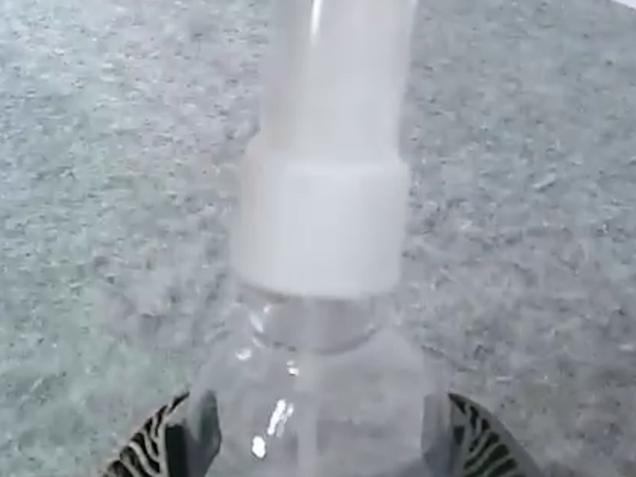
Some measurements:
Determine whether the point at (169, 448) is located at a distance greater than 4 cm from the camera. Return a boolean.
True

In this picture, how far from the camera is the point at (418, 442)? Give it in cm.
11.6 cm.

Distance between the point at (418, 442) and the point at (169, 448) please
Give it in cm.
4.2 cm.

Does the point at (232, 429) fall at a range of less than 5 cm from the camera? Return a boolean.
False

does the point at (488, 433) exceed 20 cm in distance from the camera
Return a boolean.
False

